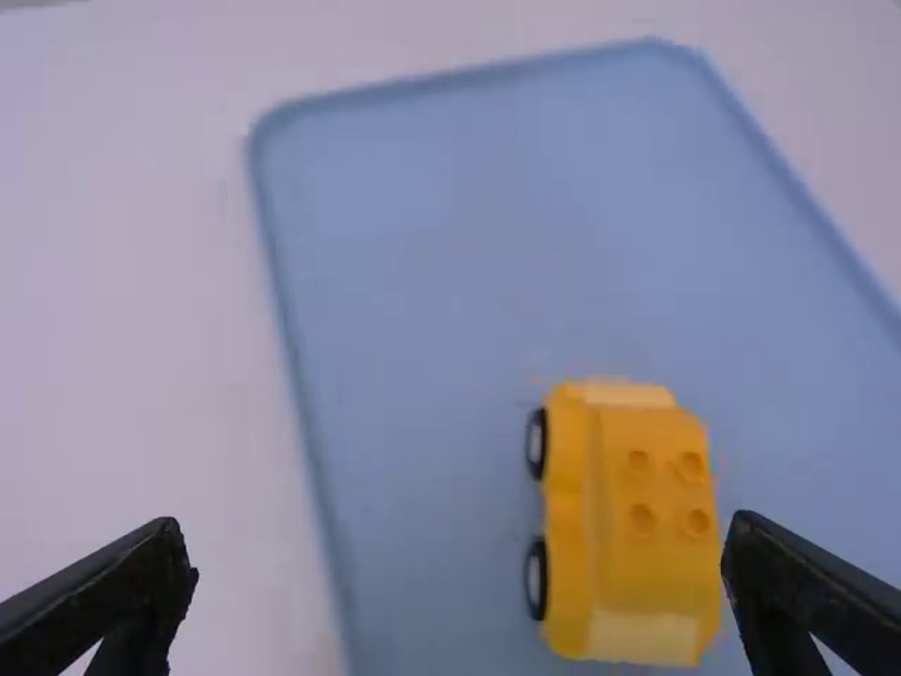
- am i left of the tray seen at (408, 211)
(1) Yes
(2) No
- (2)
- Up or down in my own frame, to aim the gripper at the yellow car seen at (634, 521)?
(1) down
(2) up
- (1)
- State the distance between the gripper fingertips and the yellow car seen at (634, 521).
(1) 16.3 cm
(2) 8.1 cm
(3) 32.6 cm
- (2)
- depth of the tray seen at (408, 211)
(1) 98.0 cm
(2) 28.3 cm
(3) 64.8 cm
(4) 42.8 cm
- (2)
